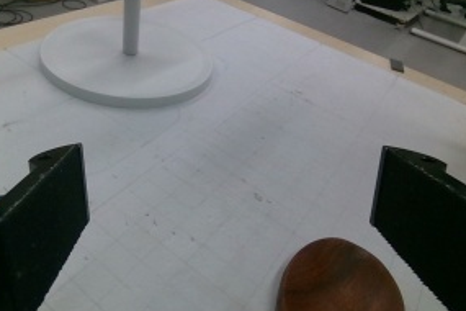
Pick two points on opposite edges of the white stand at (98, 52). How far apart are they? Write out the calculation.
Actual size ≈ 19.7 cm
Endpoints: (41, 52), (203, 52)
Size in pixels = 203 - 41 = 162 px
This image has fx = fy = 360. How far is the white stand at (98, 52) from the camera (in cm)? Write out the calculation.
Distance = focal length · actual size / size in pixels = 360 · 19.7 / 162 = 43.8 cm
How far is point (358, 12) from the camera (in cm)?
286.0
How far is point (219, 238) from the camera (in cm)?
26.6
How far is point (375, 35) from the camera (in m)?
2.527
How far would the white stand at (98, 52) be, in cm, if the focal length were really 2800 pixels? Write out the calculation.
Distance = focal length · actual size / size in pixels = 2800 · 19.7 / 162 = 340.5 cm
